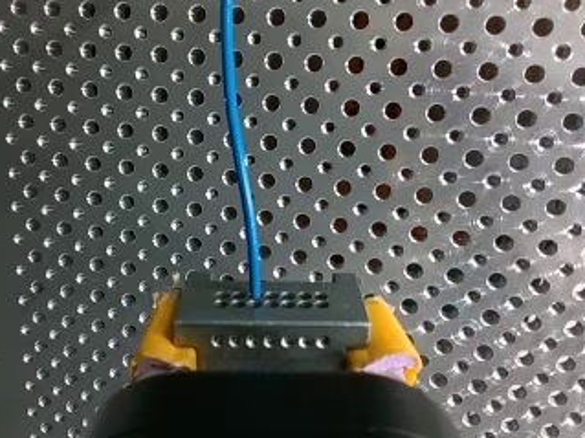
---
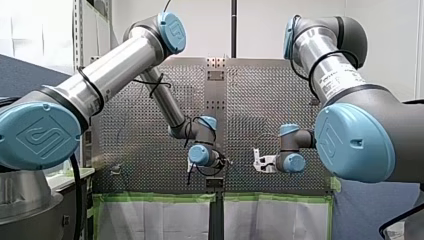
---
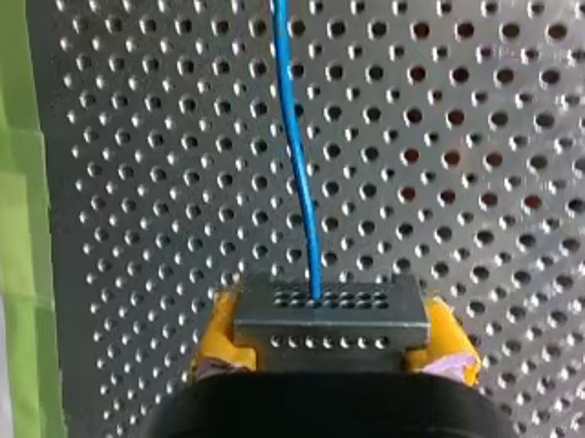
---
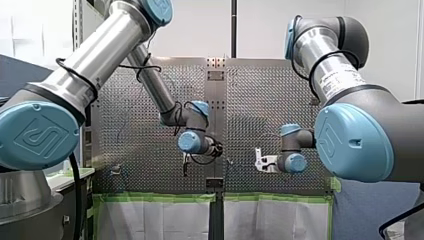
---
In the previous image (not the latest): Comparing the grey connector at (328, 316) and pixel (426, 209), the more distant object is pixel (426, 209).
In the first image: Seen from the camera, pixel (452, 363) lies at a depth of 299 millimetres.
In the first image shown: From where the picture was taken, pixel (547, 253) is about 278 millimetres away.
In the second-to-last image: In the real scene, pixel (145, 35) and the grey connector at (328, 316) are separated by 233 millimetres, point to point.
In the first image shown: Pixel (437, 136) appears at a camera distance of 272 millimetres.
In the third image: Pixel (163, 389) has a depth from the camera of 359 millimetres.
